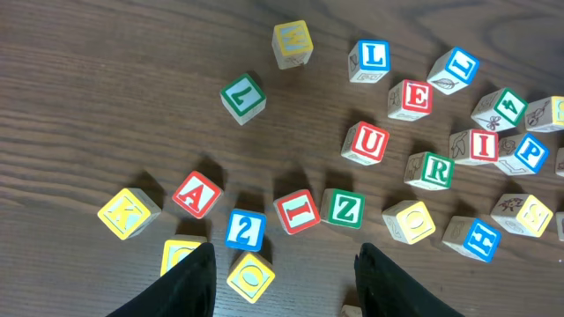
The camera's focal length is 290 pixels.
- Would choosing the wooden cube @ x=408, y=219 be an error if the request was for whichever of the wooden cube @ x=408, y=219 and the wooden block @ x=522, y=215 is further left in the image?
- No.
- To pan the camera from the wooden block @ x=522, y=215 toward the wooden cube @ x=408, y=219, which way should it not turn, left or right?
- Right.
